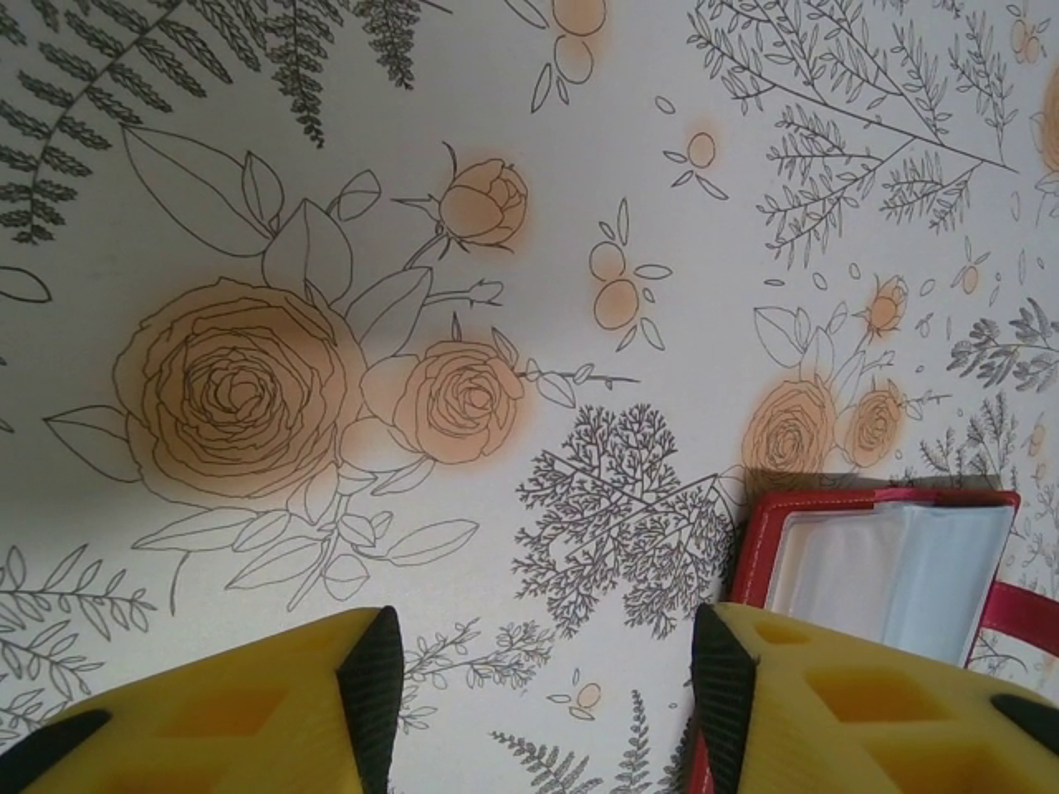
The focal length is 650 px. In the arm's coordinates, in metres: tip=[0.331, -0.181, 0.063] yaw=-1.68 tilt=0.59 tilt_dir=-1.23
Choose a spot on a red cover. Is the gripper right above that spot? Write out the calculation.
Red cover: at (1016, 612)
Spot straight below the gripper: (424, 523)
Error right in the image ≈ 0.249 m
Error up in the image ≈ -0.092 m
Image right, in the arm's axes = (cos(yaw), sin(yaw)) = (cos(-1.68), sin(-1.68)) = (-0.109, -0.994)
Image up, in the arm's axes = (-sin(yaw), cos(yaw)) = (0.994, -0.109)
Move = error right × image right + error up × image up = 0.249 × (-0.109, -0.994) + (-0.092) × (0.994, -0.109) = (-0.119, -0.237) m
Goal = tip + move = (0.331, -0.181) + (-0.119, -0.237) = (0.212, -0.418) m
Length of the move = √((-0.119)² + (-0.237)²) = 0.265 m
Lined up (within 0.02 m)? 0.265 ≥ 0.02, so no
